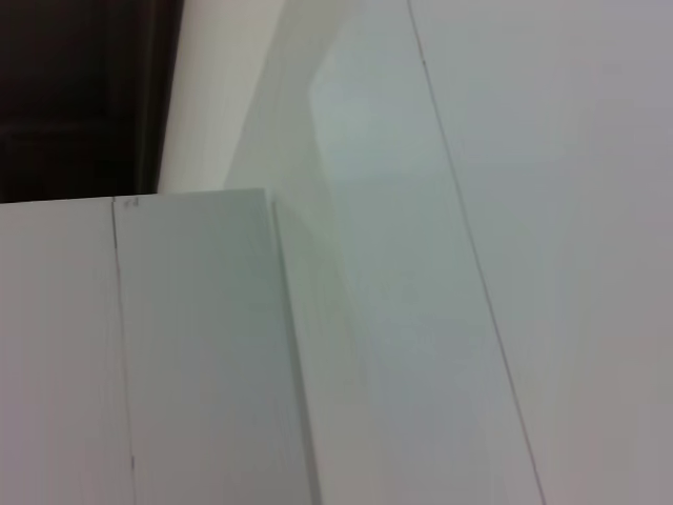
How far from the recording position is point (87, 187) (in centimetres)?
527.7

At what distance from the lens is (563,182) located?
581mm

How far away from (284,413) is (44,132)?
424.0 centimetres

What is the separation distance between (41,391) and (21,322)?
0.521 ft

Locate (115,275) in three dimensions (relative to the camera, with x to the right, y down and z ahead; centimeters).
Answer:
(-51.4, 4.7, 144.1)

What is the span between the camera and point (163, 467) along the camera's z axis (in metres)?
1.312

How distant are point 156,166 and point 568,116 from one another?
11.304 ft

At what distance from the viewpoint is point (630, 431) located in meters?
0.532

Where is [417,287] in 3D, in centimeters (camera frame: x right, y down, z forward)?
(9.8, 4.4, 84.0)

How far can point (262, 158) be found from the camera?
154.2cm

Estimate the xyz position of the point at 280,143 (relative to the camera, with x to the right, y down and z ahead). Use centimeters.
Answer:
(-13.9, -24.2, 139.3)

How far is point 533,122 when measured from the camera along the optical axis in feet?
2.003

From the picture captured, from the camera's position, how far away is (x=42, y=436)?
1.299 meters

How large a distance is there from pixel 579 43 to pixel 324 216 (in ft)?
2.179

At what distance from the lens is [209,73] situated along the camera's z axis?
2.062 m

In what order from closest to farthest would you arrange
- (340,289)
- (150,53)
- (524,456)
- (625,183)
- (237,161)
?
1. (625,183)
2. (524,456)
3. (340,289)
4. (237,161)
5. (150,53)

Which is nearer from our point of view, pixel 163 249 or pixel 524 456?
pixel 524 456

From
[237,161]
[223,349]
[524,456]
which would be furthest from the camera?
[237,161]

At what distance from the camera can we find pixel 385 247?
92.5 centimetres

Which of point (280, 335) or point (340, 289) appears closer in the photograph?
point (340, 289)

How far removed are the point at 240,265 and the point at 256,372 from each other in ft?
0.832

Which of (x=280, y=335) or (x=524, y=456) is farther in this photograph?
(x=280, y=335)

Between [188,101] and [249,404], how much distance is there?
149.8 cm
